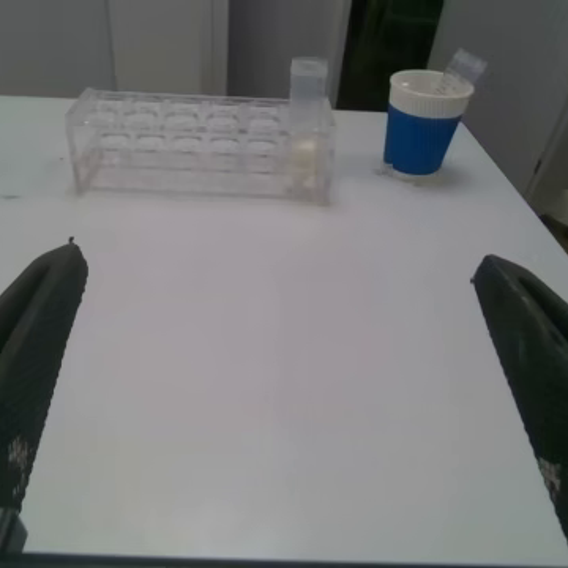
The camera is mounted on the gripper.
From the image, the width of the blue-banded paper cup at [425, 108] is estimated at 6cm.
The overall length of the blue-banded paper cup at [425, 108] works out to 10cm.
